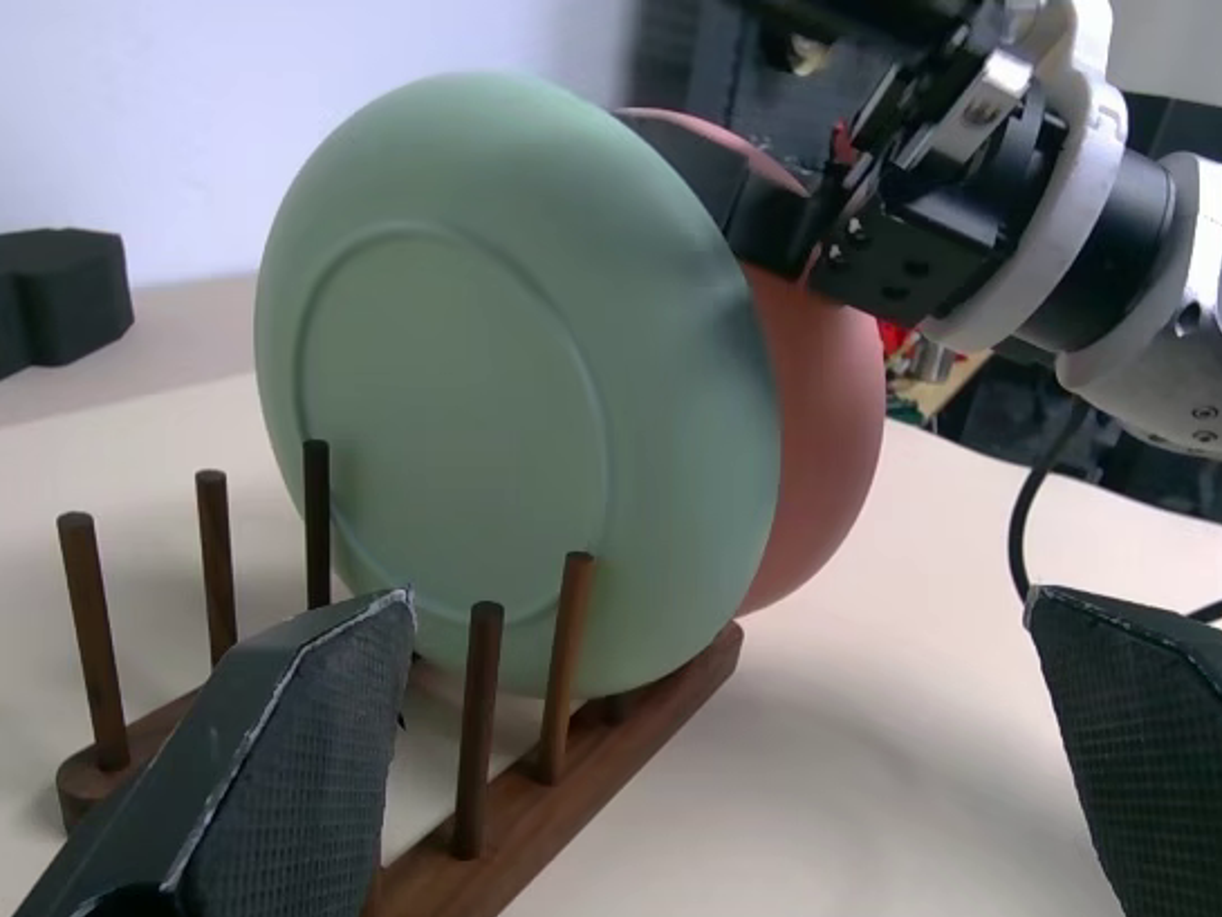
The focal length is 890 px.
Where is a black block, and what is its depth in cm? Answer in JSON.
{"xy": [16, 301], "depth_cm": 50.5}
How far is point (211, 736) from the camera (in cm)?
6.6
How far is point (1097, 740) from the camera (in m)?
0.087
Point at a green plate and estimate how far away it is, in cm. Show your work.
Position in the image: (503, 303)
Edges: (354, 114), (686, 660)
Size in the image = √((686 − 354)² + (660 − 114)²) = 639 px
Actual size ≈ 17.8 cm
Depth = focal length × actual size ÷ size in the image = 890 × 17.8 ÷ 639 = 24.8 cm
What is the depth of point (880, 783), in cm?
31.5
